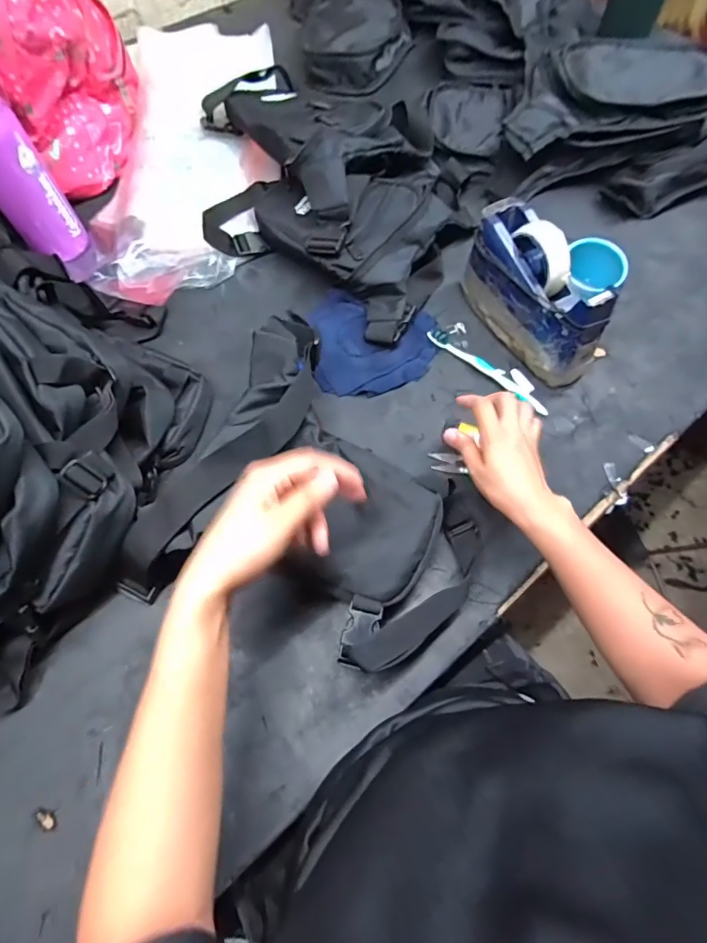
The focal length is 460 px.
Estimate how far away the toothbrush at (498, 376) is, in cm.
57.4
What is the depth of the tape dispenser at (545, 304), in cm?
55.5
